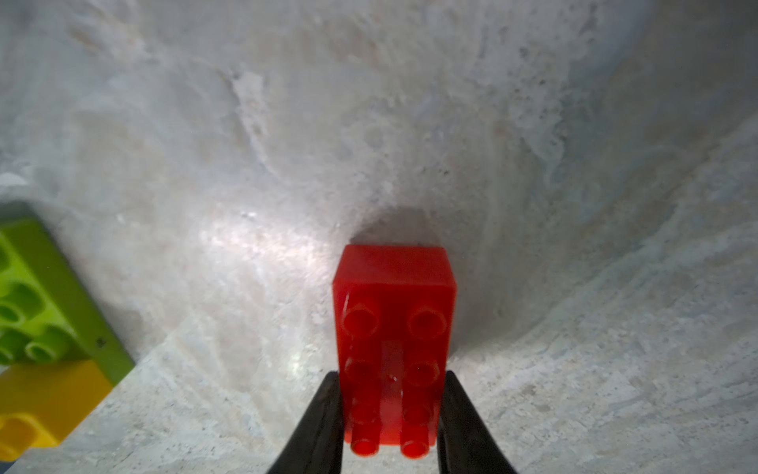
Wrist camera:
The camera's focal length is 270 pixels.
- the red brick at 393,328 size along longest axis: 6.4 centimeters.
- true width of the red brick at 393,328: 3.1 centimeters.
- depth at the red brick at 393,328: 7.2 centimeters.
